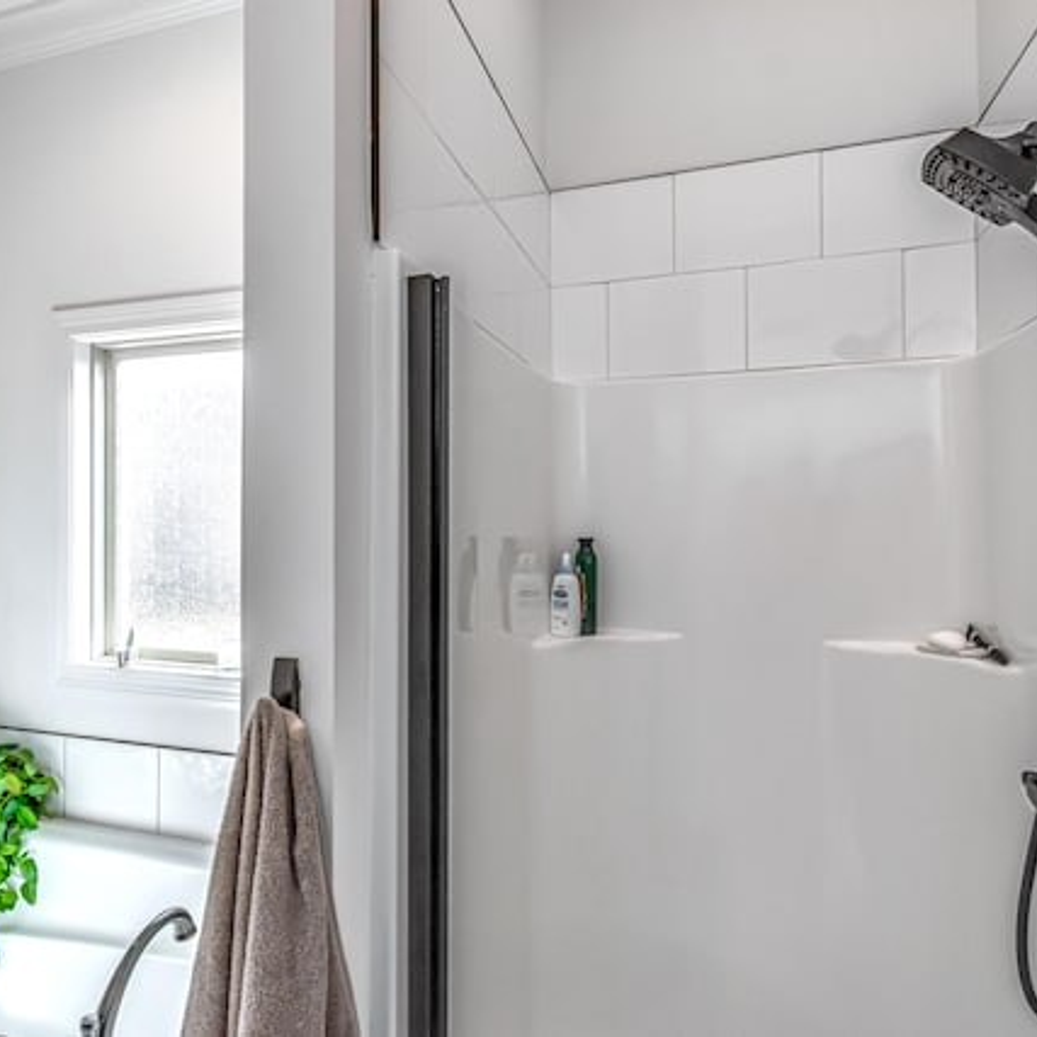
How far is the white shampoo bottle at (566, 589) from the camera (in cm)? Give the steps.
Edges: (567, 551), (566, 638)
Real size ≈ 15.5 cm
Apparent size = √((567 - 566)² + (638 - 551)²) = 87 px
Focal length ≈ 810 px
Depth = focal length · real size / apparent size = 810 · 15.5 / 87 = 144.3 cm
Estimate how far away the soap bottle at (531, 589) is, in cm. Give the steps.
Edges: (528, 551), (528, 636)
Real size ≈ 14.2 cm
Apparent size = 636 - 551 = 85 px
Depth = focal length · real size / apparent size = 810 · 14.2 / 85 = 135.3 cm
